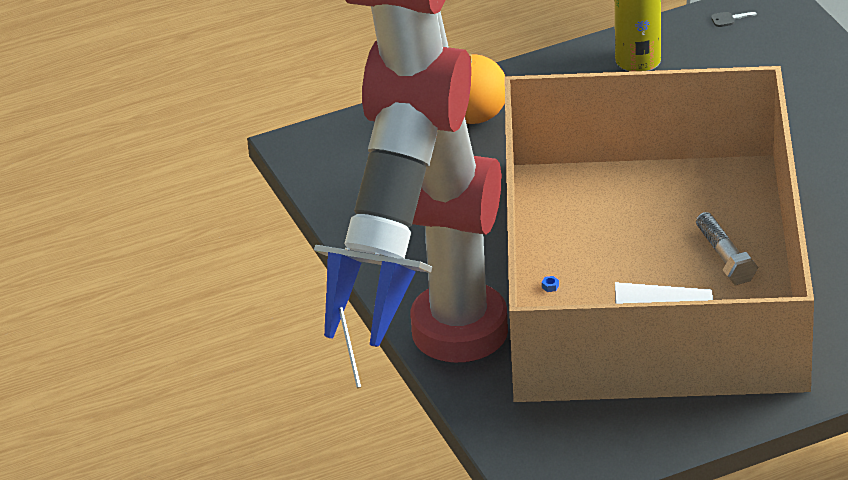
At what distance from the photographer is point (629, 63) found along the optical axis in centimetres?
351.5

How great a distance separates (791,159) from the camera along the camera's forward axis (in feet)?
10.446

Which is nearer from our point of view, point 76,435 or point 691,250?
point 691,250

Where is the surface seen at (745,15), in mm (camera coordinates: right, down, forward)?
(379, -265, 3602)

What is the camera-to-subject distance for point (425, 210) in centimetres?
303.6

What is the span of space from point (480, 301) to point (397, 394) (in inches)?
54.26

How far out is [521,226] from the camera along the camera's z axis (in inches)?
130.27

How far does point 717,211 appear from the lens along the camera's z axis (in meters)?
3.311

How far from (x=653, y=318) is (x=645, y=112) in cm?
39.6

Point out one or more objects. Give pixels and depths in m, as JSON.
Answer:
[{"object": "key", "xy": [728, 18], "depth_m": 3.598}]

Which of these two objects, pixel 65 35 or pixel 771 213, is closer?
pixel 771 213

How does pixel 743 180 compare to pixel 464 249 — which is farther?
pixel 743 180

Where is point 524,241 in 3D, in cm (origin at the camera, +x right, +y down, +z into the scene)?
(10.8, 0.2, 328.8)

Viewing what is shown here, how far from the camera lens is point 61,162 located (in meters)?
4.988

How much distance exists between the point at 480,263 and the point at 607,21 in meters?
2.174

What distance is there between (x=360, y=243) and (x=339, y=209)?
22.98 inches

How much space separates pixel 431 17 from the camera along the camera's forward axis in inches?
108.96

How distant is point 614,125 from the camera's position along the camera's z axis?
132.31 inches
